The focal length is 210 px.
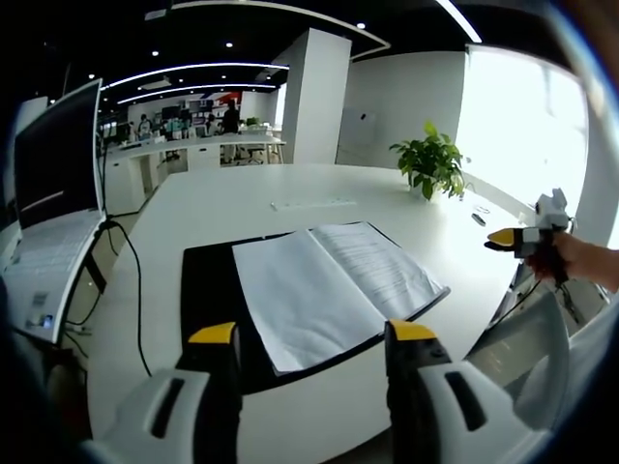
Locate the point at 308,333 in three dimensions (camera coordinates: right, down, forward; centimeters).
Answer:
(-0.5, 14.1, 25.8)

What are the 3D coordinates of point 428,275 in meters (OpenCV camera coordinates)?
(0.246, 0.092, 0.371)

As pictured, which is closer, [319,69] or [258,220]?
[258,220]

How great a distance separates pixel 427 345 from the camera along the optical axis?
0.074 m

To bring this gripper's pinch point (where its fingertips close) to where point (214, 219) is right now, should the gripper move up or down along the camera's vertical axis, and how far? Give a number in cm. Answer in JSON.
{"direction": "up", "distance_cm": 9.2}

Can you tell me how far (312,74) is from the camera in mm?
2232

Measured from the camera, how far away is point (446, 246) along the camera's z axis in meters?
0.515

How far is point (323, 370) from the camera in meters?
0.214

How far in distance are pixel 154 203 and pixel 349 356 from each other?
742 mm

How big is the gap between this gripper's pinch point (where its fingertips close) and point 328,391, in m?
0.152

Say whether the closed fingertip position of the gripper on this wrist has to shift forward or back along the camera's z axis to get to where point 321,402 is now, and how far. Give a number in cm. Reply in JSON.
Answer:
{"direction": "forward", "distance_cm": 6.0}

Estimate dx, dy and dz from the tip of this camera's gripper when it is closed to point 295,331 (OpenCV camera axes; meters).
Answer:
(-0.026, 0.080, 0.145)

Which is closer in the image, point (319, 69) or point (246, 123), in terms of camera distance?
point (319, 69)

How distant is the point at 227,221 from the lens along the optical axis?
50.4 centimetres

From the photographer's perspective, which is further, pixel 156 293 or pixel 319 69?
pixel 319 69

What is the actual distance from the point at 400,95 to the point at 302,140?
1749 mm

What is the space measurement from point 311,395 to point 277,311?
0.138 meters

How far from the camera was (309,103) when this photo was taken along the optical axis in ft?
8.087

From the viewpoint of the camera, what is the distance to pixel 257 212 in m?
0.568

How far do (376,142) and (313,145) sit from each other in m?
1.077

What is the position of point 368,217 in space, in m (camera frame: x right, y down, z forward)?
(0.177, -0.048, 0.625)

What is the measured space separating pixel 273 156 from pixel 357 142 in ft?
5.021

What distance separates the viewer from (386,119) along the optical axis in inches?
108.90

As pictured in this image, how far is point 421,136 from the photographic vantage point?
2.307m

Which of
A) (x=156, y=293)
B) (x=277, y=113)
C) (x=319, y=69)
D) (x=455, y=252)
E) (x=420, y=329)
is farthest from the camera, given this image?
(x=277, y=113)

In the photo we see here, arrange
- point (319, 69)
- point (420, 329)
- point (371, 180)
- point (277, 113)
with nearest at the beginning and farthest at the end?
point (420, 329) → point (371, 180) → point (319, 69) → point (277, 113)

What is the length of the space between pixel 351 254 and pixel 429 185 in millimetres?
624
